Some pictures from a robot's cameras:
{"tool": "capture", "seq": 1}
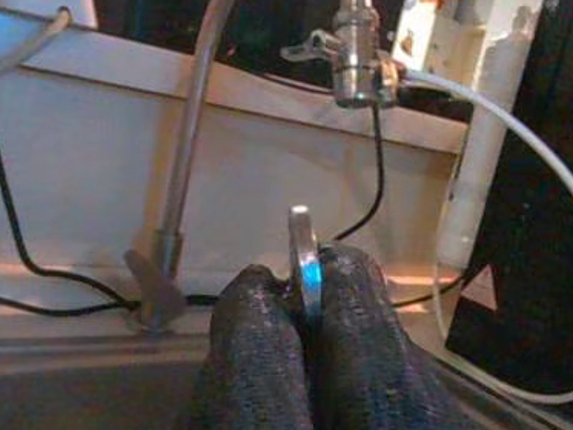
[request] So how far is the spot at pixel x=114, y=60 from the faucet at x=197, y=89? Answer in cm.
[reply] Approx. 6.7 centimeters
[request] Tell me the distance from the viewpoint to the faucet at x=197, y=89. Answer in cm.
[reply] Approx. 49.1 centimeters
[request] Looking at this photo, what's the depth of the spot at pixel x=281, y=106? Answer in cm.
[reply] Approx. 56.7 centimeters
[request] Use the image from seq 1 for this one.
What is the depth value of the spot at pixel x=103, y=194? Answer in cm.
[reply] Approx. 50.8 centimeters
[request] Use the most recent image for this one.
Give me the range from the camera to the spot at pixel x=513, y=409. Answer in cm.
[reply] Approx. 54.7 centimeters
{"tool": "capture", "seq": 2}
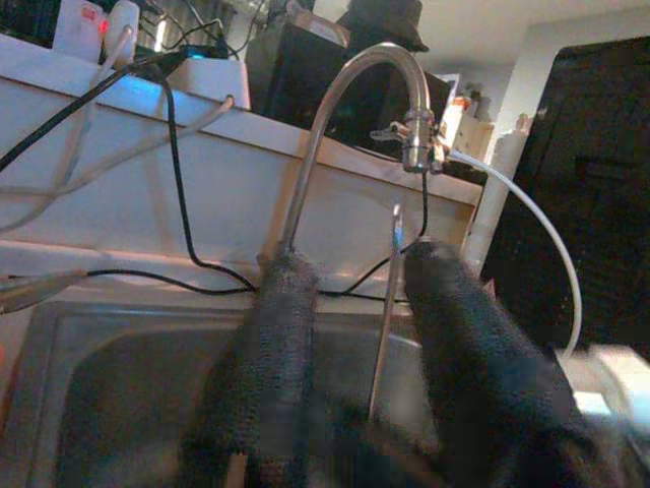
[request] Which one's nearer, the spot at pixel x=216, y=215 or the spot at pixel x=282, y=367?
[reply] The spot at pixel x=282, y=367
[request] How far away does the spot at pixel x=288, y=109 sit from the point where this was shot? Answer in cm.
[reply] Approx. 59.3 centimeters
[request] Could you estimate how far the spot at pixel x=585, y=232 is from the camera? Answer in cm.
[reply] Approx. 50.7 centimeters
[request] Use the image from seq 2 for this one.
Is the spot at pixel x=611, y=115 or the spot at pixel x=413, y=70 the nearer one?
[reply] The spot at pixel x=413, y=70
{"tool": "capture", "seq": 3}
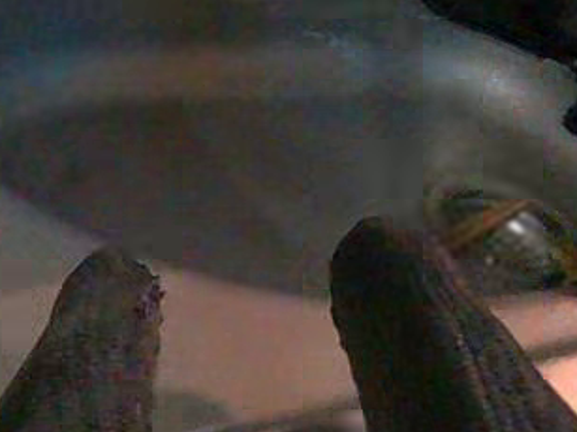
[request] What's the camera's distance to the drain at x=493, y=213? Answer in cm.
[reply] Approx. 50.4 centimeters
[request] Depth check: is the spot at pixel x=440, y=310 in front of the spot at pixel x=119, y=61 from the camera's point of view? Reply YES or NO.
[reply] YES
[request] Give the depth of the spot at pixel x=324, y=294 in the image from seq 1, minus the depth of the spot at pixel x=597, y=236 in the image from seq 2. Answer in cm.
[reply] -41.0 centimeters
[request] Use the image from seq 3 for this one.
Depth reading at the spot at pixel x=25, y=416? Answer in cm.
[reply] Approx. 6.7 centimeters
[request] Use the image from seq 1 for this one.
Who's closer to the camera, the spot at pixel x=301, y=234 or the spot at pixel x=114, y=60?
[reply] The spot at pixel x=301, y=234
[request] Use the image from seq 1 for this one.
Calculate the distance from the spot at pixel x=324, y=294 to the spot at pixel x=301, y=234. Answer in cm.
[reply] Approx. 1.0 centimeters
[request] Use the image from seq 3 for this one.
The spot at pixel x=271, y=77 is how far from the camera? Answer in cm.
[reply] Approx. 51.1 centimeters
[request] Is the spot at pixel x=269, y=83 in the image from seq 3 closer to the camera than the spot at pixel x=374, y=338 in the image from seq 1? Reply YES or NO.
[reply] NO
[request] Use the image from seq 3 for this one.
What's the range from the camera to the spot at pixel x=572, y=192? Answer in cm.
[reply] Approx. 52.8 centimeters
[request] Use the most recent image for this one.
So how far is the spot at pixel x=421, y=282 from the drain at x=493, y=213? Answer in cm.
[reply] Approx. 43.3 centimeters
